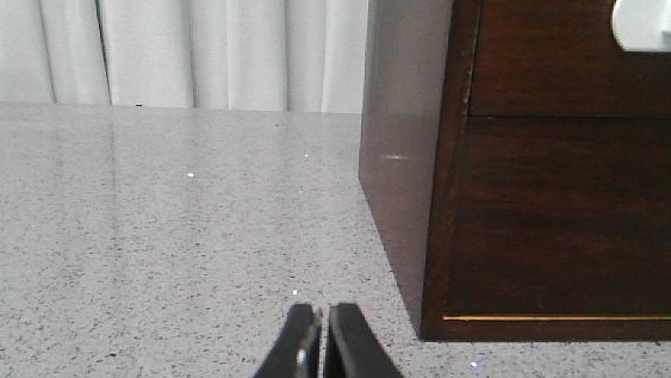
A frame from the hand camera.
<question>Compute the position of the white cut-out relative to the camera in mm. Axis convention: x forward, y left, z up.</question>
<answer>(245, -140, 68)</answer>
